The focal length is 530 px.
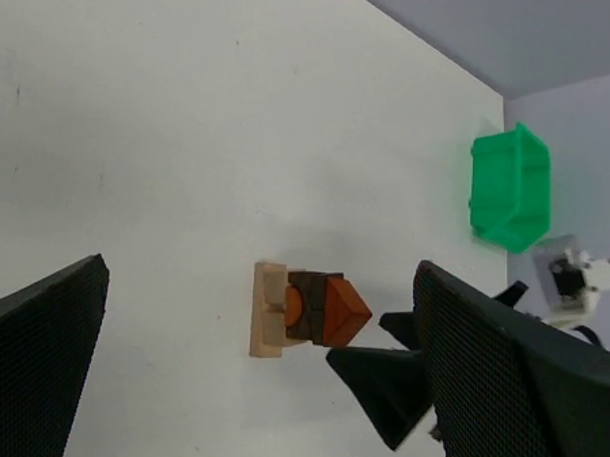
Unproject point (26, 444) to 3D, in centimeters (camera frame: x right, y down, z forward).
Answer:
(-5.5, 4.2, 10.3)

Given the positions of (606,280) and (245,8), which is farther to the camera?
(245,8)

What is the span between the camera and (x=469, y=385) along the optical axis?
4.19 inches

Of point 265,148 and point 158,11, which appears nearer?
point 158,11

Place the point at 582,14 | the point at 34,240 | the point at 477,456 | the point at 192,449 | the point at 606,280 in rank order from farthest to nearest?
1. the point at 582,14
2. the point at 192,449
3. the point at 34,240
4. the point at 606,280
5. the point at 477,456

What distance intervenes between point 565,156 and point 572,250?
669 mm

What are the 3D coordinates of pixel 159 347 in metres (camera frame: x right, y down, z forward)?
(-0.121, 0.099, 0.441)

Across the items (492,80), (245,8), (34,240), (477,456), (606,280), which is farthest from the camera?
(492,80)

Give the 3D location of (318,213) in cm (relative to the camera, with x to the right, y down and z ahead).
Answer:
(1.4, -1.7, 59.2)

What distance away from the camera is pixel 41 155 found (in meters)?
0.380

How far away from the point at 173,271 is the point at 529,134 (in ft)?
2.072

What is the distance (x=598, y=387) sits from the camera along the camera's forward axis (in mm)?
66

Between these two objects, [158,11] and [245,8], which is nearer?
[158,11]

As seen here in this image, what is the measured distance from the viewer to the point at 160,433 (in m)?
0.437

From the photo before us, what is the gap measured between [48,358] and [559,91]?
3.334 feet

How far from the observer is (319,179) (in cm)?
59.8

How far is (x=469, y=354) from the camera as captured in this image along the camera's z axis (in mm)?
106

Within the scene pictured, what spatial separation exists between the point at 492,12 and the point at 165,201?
0.537 meters

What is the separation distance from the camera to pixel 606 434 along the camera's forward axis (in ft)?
0.206

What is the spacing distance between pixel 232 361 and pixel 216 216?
0.135 m

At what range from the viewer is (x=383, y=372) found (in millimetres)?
365

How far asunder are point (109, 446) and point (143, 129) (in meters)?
0.255

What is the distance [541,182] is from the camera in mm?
881
